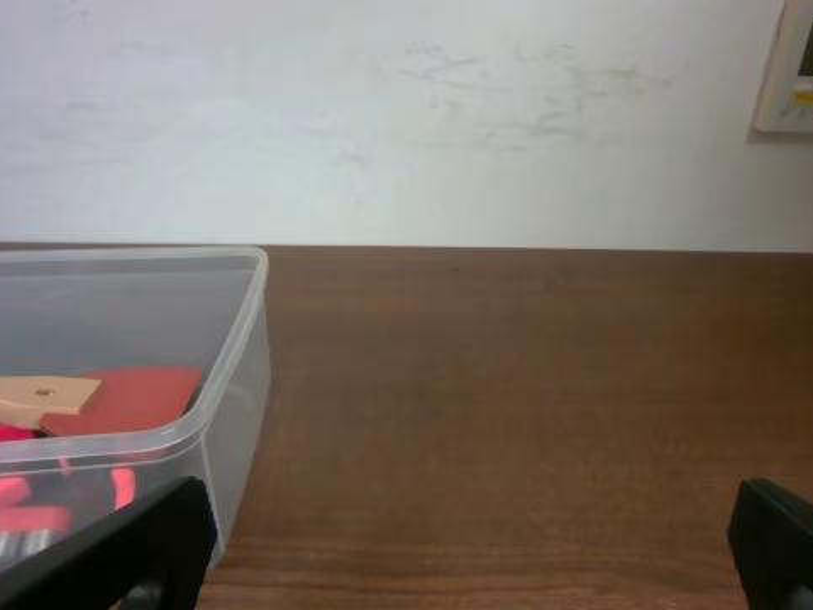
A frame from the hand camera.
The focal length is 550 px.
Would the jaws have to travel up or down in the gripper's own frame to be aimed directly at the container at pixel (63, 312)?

down

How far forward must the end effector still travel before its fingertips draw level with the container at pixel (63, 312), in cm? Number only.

25.2

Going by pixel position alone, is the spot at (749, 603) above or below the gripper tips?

below

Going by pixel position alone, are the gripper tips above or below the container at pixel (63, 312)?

below

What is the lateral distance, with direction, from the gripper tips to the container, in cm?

27.0 left

